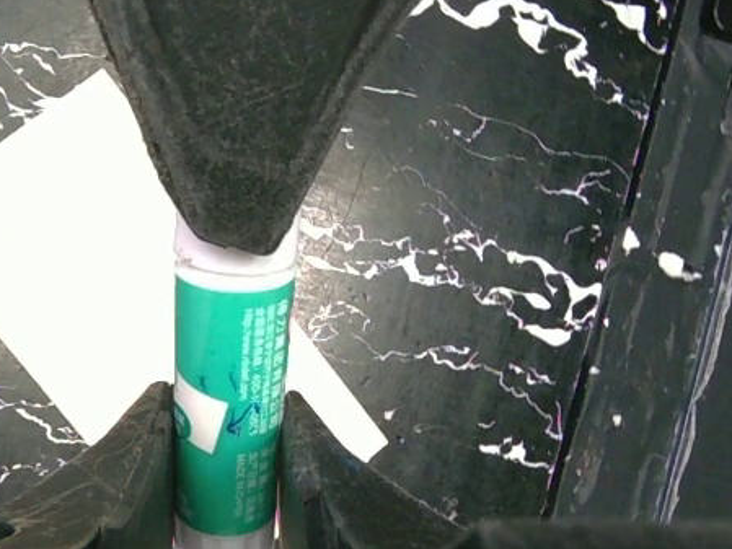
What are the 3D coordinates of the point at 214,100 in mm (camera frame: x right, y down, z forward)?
(-18, -20, 81)

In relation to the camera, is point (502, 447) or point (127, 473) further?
point (502, 447)

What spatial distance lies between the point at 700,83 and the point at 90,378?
364mm

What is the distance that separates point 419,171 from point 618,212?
0.382ft

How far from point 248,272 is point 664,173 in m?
0.37

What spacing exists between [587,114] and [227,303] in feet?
1.12

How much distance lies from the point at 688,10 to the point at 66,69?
0.34m

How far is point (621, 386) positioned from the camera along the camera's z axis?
403mm

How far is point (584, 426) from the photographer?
0.39m

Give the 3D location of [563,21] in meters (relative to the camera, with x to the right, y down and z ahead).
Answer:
(0.100, -0.132, 0.401)

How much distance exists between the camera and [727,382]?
1.402 feet

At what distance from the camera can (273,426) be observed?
0.12 m

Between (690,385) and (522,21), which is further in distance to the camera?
(690,385)

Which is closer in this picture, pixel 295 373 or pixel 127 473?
pixel 127 473

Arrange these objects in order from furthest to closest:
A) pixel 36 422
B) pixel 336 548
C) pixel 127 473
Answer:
1. pixel 36 422
2. pixel 127 473
3. pixel 336 548

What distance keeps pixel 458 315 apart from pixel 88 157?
19.6 cm

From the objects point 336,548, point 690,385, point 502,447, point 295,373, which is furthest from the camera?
point 690,385

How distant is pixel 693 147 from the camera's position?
42.8 cm

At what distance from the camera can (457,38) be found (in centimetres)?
37.7

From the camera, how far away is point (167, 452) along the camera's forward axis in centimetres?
10.5

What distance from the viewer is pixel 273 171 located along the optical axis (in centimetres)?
8.8

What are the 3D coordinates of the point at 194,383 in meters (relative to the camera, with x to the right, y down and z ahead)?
(-0.027, 0.017, 0.109)

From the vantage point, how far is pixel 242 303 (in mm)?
103
